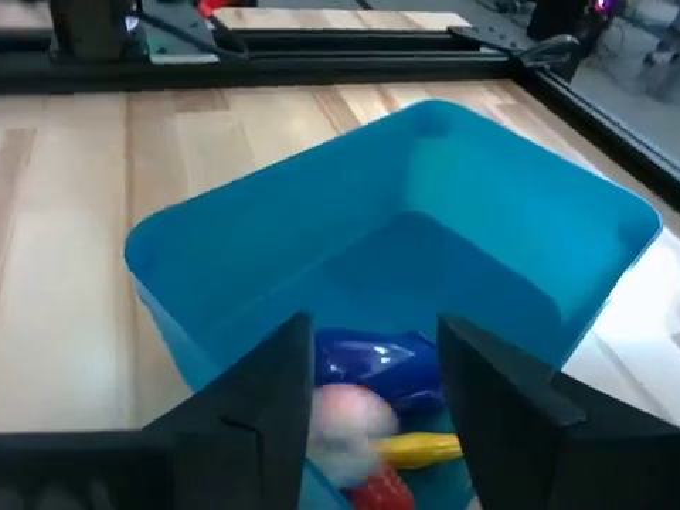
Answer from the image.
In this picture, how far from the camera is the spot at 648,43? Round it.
325 centimetres
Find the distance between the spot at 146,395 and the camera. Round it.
18 centimetres
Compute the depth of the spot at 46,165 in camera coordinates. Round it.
27 centimetres
